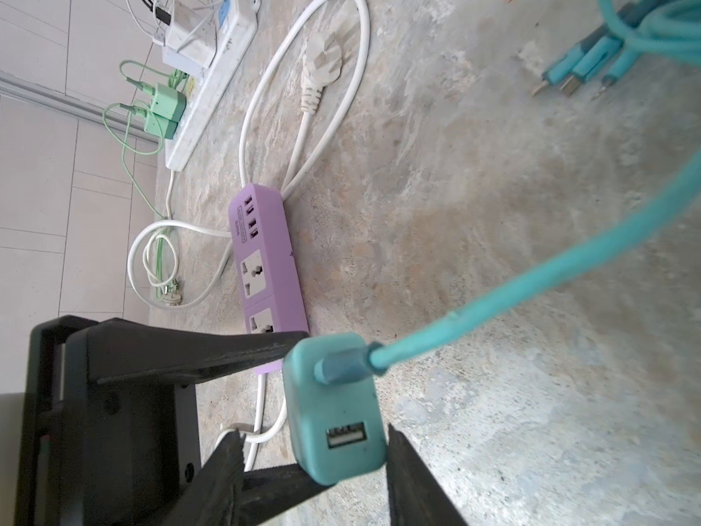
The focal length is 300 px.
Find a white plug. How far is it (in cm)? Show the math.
Pixel: (321, 73)
Edge pixels: (302, 71), (339, 75)
Size in pixels = sqrt((339 - 302)**2 + (75 - 71)**2) = 37 px
Actual size ~ 3.2 cm
Depth = focal length * actual size / size in pixels = 300 * 3.2 / 37 = 25.9 cm
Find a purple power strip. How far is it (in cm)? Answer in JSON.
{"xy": [272, 302], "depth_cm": 25.4}
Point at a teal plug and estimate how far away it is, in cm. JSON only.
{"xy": [335, 421], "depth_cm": 9.1}
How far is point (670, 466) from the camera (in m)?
0.11
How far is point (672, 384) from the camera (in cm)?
11.0
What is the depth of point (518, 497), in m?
0.14
